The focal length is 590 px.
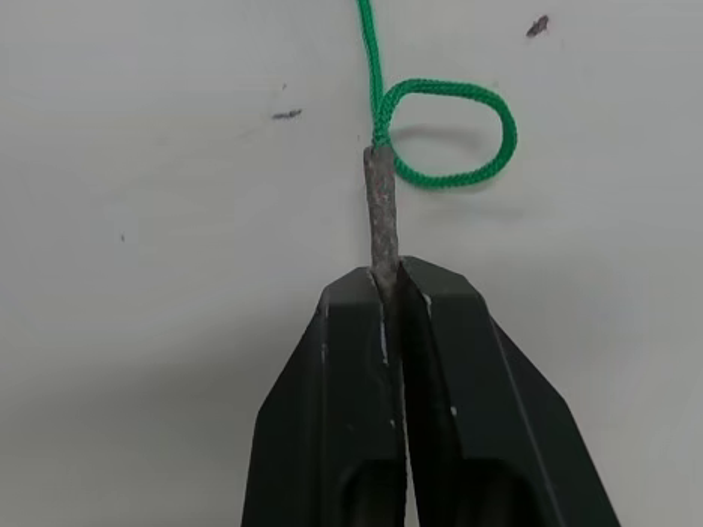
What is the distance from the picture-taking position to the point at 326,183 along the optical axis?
0.112 meters

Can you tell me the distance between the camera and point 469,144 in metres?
0.115

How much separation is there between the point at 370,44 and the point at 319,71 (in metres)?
0.012

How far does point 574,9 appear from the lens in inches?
5.04

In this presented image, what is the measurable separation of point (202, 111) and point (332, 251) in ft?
0.128

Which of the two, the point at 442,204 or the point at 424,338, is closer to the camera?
the point at 424,338

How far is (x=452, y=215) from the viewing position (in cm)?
11.1

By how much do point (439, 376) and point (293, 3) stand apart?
8.8 cm

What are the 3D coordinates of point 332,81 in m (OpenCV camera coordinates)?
(-0.004, -0.037, 0.117)

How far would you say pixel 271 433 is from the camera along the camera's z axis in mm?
66

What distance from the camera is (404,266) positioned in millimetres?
93

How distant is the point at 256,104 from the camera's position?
11.6 centimetres

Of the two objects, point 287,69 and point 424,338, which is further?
point 287,69

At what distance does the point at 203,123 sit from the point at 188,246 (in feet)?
0.083

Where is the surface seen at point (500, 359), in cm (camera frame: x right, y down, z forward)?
(1.7, 1.1, 7.0)

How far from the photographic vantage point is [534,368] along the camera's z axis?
0.071 m

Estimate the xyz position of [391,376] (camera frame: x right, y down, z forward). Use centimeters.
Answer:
(0.5, 1.3, 6.9)

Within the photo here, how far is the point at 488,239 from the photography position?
0.362 feet

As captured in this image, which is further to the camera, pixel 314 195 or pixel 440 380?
pixel 314 195

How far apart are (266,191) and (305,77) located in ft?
0.083
